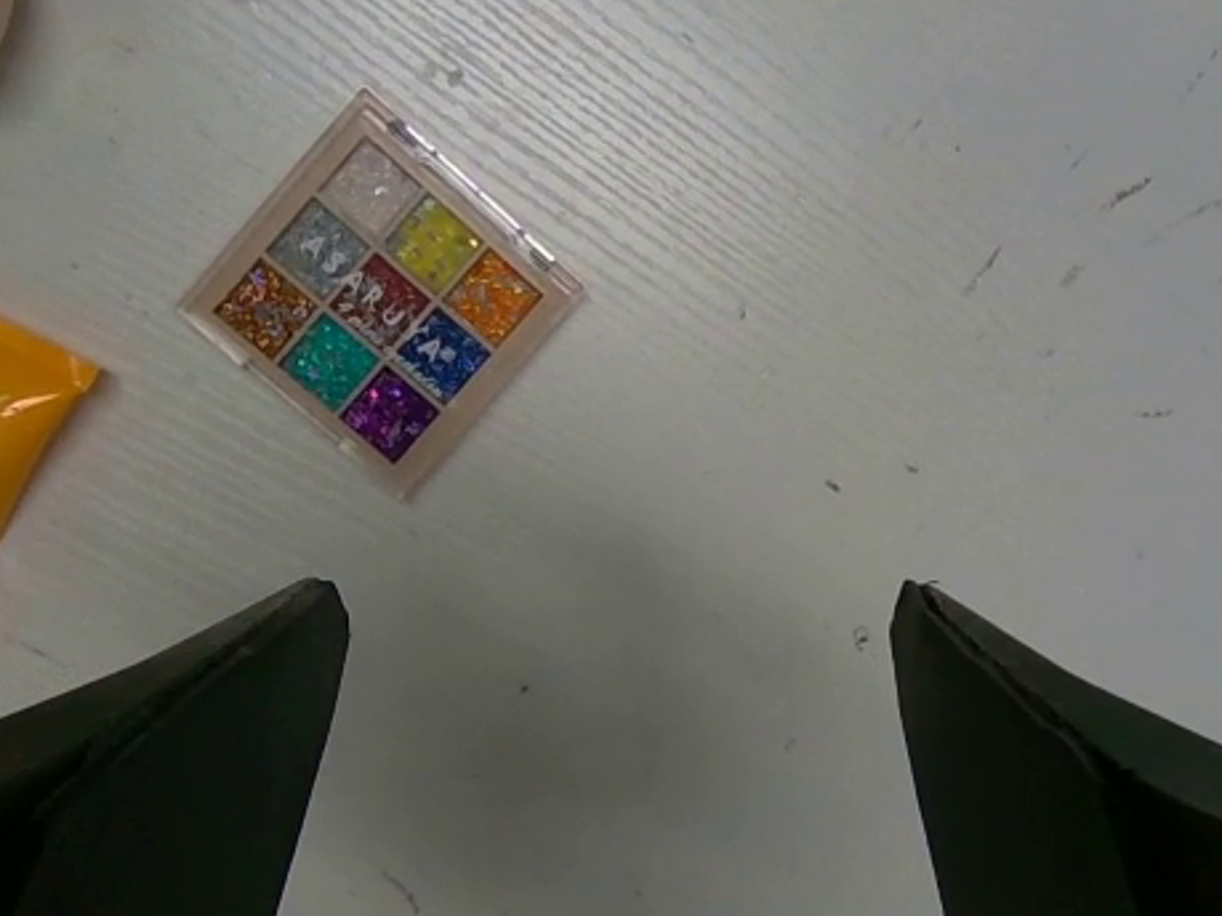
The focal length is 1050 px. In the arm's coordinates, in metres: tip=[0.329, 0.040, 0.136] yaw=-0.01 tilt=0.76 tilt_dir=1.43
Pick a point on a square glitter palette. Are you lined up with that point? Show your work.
Square glitter palette: pixel (384, 299)
Spot straight below the gripper: (580, 487)
Offset right in the image ≈ -0.048 m
Offset up in the image ≈ 0.048 m
Image right, in the arm's axes = (cos(yaw), sin(yaw)) = (cos(-0.01), sin(-0.01)) = (1.000, -0.010)
Image up, in the arm's axes = (-sin(yaw), cos(yaw)) = (0.010, 1.000)
Move = offset right × image right + offset up × image up = -0.048 × (1.000, -0.010) + 0.048 × (0.010, 1.000) = (-0.048, 0.048) m
Target = tip + move = (0.329, 0.040) + (-0.048, 0.048) = (0.281, 0.088) m
Length of the move = √((-0.048)² + 0.048²) = 0.068 m
Lined up (within 0.02 m)? 0.068 ≥ 0.02, so no
